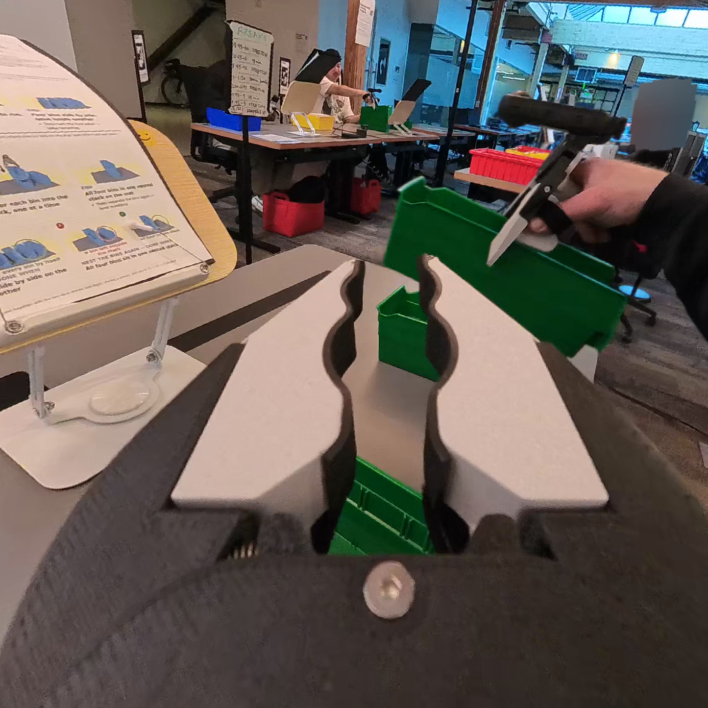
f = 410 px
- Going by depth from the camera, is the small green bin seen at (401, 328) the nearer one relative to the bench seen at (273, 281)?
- Yes.
